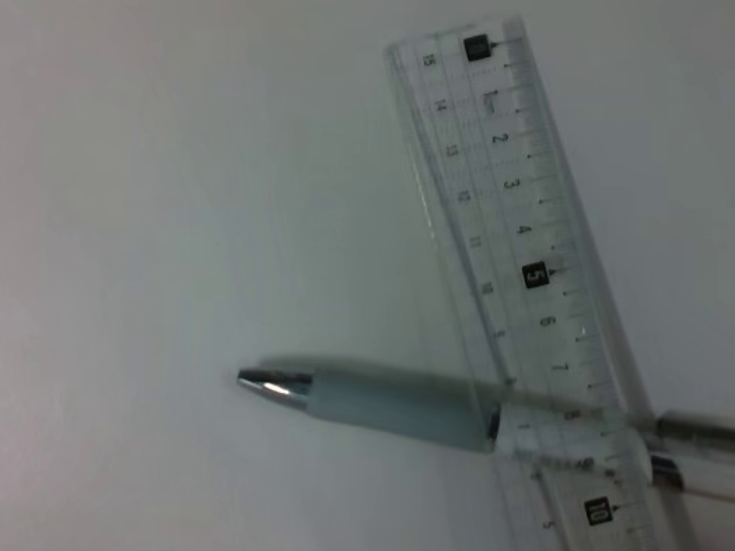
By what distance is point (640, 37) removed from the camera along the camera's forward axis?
177 millimetres

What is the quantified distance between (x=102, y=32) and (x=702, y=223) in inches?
5.25

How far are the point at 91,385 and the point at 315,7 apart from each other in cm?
9.5

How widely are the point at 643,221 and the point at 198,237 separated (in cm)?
9.6

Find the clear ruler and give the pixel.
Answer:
(539, 290)

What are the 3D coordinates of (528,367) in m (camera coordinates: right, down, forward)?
(0.035, 0.020, 0.182)

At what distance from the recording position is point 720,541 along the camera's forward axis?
182mm

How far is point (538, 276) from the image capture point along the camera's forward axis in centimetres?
18.1

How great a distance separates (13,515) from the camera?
19.1 cm

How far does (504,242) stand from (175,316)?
7.3cm

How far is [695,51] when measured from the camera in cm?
17.6

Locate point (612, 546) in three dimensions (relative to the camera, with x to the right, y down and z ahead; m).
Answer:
(0.053, 0.059, 0.182)

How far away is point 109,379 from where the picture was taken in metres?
0.189

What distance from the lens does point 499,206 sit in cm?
18.1

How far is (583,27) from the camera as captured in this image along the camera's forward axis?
0.177 meters
